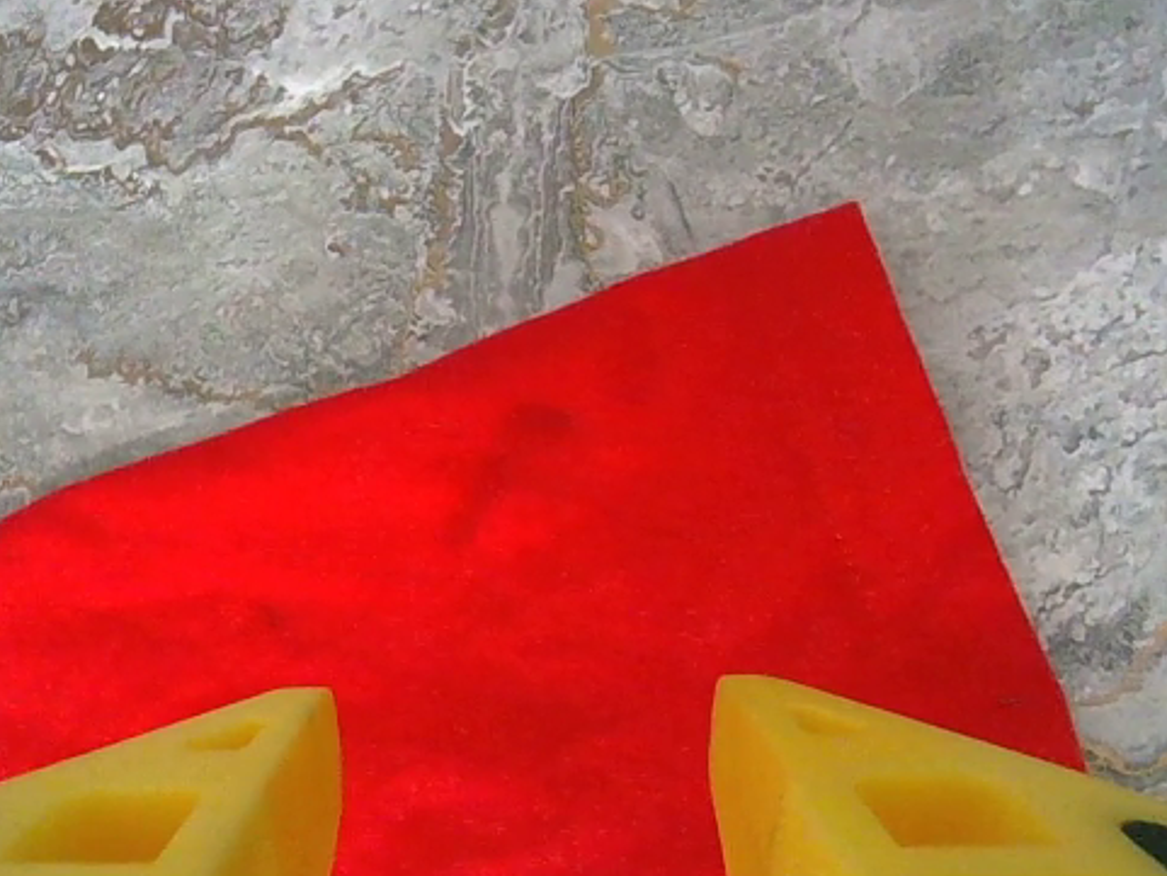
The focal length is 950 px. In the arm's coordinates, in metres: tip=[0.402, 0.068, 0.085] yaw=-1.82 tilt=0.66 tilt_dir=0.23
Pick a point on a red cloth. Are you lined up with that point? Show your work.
Red cloth: pixel (687, 479)
Going straight down, the gripper lands at: (658, 636)
Error right in the image: about 0.006 m
Error up in the image: about 0.025 m
Image right, in the arm's axes = (cos(yaw), sin(yaw)) = (cos(-1.82), sin(-1.82)) = (-0.247, -0.969)
Image up, in the arm's axes = (-sin(yaw), cos(yaw)) = (0.969, -0.247)
Move = error right * image right + error up * image up = 0.006 * (-0.247, -0.969) + 0.025 * (0.969, -0.247) = (0.023, -0.012) m
Target = tip + move = (0.402, 0.068) + (0.023, -0.012) = (0.425, 0.056) m
Length of the move = sqrt(0.023^2 + (-0.012)^2) = 0.026 m
Lined up (within 0.02 m)? 0.026 >= 0.02, so no
